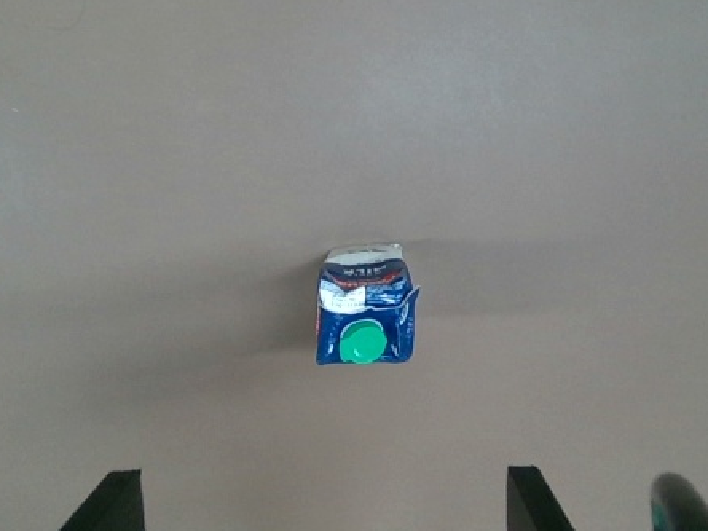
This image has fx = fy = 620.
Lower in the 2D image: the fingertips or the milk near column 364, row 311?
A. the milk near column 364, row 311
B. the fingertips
B.
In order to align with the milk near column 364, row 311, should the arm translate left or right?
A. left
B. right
B.
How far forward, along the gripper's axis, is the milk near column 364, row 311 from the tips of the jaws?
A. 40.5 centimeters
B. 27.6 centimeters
B.
